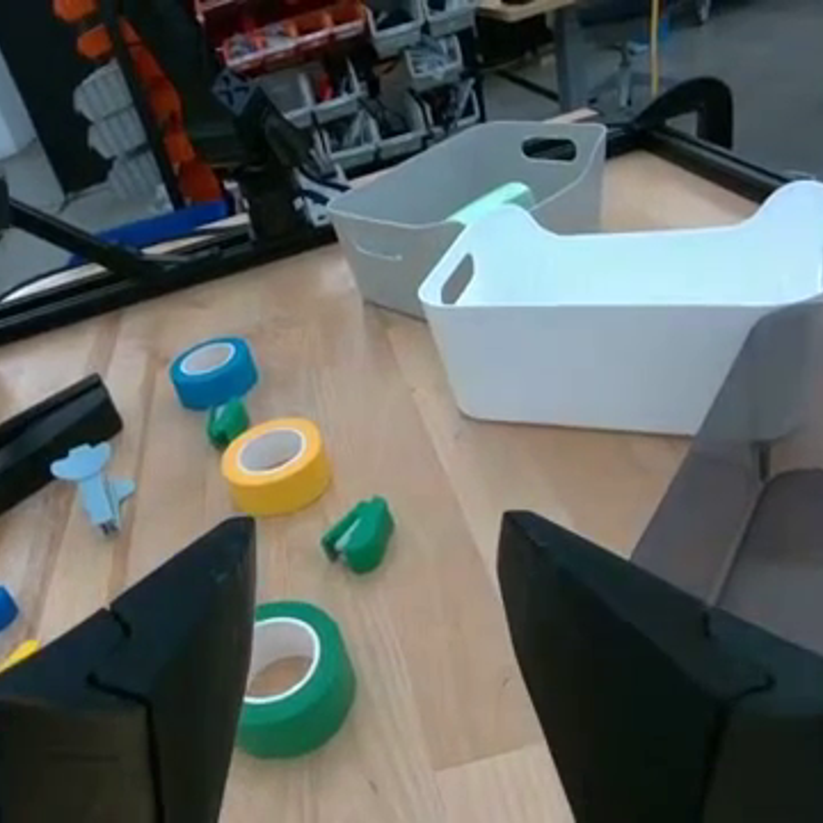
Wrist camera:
> how far is the green tape at <293, 718> in front of gripper along the direction its pointing
About 5.1 in along the axis.
> how far is the yellow tape at <280, 453> in front of gripper along the direction its pointing
About 12.6 in along the axis.
> How do I reposition the tool tip sideways and up or down so it's aimed at the green tape at <293, 718>?
Just 0.6 in to the left and 6.0 in down.
> How far do I need to slide sideways to line up with the yellow tape at <280, 453>?
For the yellow tape at <280, 453>: 1.1 in to the left.
